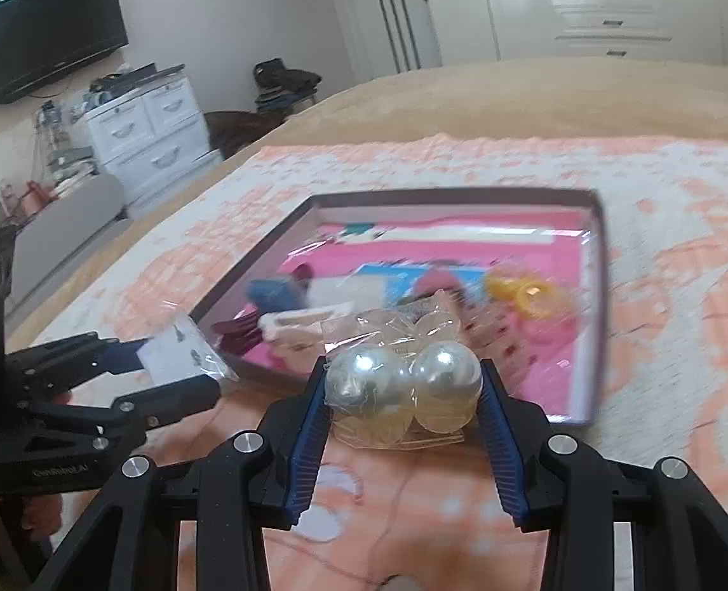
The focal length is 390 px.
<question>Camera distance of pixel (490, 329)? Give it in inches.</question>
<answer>about 8.6in</answer>
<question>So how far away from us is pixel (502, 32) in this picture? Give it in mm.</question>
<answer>about 1976mm</answer>
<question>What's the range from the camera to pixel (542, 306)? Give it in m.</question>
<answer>about 0.228m</answer>
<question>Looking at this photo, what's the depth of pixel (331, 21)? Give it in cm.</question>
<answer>about 275.3cm</answer>
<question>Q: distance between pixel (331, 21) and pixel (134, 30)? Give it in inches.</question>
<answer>about 75.3in</answer>
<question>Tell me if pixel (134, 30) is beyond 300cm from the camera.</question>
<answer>no</answer>
